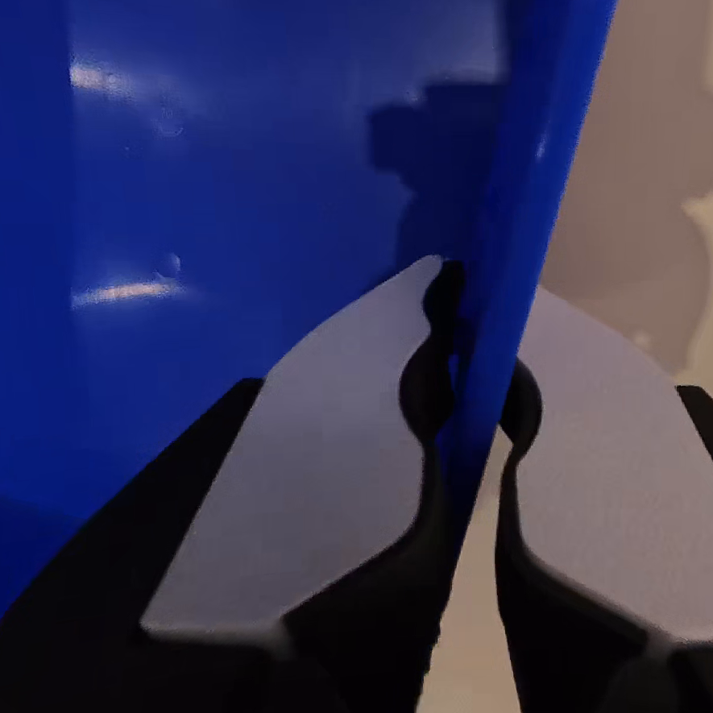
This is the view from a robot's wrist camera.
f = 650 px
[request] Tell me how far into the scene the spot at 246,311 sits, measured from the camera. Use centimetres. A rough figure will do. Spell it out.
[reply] twenty-one centimetres
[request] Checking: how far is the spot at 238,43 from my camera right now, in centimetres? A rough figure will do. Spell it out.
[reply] seventeen centimetres
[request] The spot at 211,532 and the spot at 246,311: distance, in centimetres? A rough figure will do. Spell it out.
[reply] fourteen centimetres
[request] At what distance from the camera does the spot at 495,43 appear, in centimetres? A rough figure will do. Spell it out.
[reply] fifteen centimetres
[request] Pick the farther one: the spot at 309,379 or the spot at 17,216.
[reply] the spot at 17,216
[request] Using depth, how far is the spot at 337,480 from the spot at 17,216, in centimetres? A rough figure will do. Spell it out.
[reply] eighteen centimetres
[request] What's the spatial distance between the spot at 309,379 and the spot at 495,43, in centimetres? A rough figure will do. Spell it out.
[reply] ten centimetres
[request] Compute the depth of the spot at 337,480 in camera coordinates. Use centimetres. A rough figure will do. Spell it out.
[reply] eight centimetres
